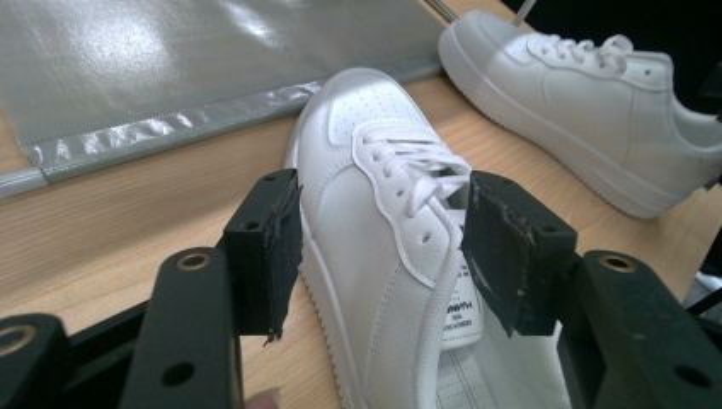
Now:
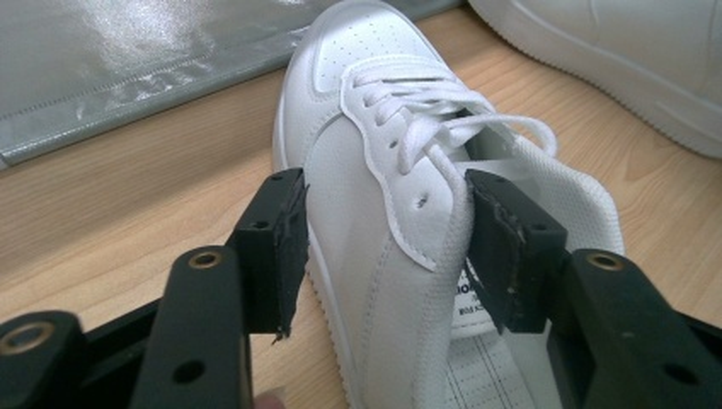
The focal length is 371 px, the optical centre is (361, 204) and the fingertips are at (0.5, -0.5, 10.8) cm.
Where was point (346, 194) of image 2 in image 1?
[358, 229]
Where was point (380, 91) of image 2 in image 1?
[387, 149]
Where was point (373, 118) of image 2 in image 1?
[382, 171]
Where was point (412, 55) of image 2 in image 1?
[408, 120]
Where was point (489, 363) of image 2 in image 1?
[461, 375]
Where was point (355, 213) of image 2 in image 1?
[366, 245]
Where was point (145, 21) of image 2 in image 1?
[172, 64]
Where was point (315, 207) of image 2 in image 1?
[328, 238]
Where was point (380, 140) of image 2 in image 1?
[388, 189]
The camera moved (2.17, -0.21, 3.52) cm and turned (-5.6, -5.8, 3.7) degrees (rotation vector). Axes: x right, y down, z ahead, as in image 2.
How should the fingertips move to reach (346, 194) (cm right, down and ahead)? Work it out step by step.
Same point in image 1: (358, 229)
Lens distortion: small
Without the rotation = (358, 229) rotated by (5.6, 5.8, -3.7) degrees = (396, 192)
Shift in x = 396 - 346 = 50 px
Pixels from centre = 396 - 361 = 35 px
Depth = (focal length * move right - pixels from centre * move ahead) / shift = (371 * 2.17 - 35 * 3.52) / 50 = (805.07 - 123.2) / 50 = 681.87 / 50 = 13.6 cm
Right of the camera = (x - centre x) * depth / focal length = (346 - 361) * 13.6 / 371 = -0.5 cm
Down from the camera = (y - centre y) * depth / focal length = (194 - 204) * 13.6 / 371 = -0.4 cm
From the fingertips = (right, down, depth) - fingertips = (-0.5, -0.4, 13.6) - (0.5, -0.5, 10.8) = (-1.0, 0.1, 2.8) cm
Would the fingertips close on that exact spot? no
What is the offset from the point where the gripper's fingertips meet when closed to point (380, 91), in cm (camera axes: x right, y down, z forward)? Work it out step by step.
Same point in image 1: (387, 149)
Lens distortion: small
Without the rotation = (387, 149) rotated by (5.6, 5.8, -3.7) degrees = (421, 108)
Shift in x = 421 - 380 = 41 px
Pixels from centre = 421 - 361 = 60 px
Depth = (focal length * move right - pixels from centre * move ahead) / shift = (371 * 2.17 - 60 * 3.52) / 41 = (805.07 - 211.2) / 41 = 593.87 / 41 = 14.5 cm
Right of the camera = (x - centre x) * depth / focal length = (380 - 361) * 14.5 / 371 = 0.7 cm
Down from the camera = (y - centre y) * depth / focal length = (91 - 204) * 14.5 / 371 = -4.4 cm
From the fingertips = (right, down, depth) - fingertips = (0.7, -4.4, 14.5) - (0.5, -0.5, 10.8) = (0.2, -3.9, 3.7) cm
Would the fingertips close on that exact spot? no
